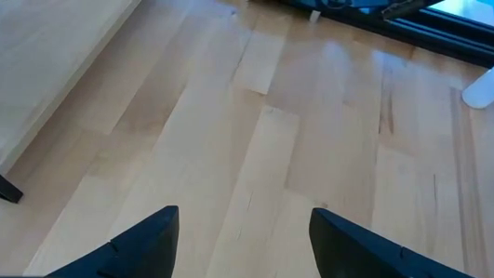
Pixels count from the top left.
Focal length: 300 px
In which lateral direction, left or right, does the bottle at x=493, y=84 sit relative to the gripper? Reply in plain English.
The bottle at x=493, y=84? right.
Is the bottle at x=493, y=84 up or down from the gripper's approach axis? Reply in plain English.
It's up.
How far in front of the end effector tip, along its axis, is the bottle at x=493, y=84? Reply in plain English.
11.2 inches forward.
